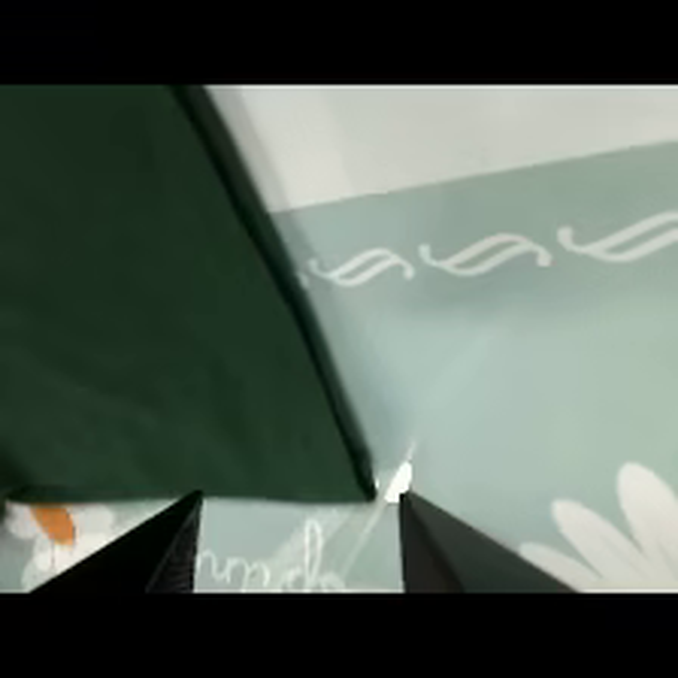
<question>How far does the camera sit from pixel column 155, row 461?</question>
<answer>~31.1cm</answer>
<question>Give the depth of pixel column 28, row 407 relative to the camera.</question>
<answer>~34.9cm</answer>
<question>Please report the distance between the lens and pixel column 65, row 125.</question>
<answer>~23.4cm</answer>
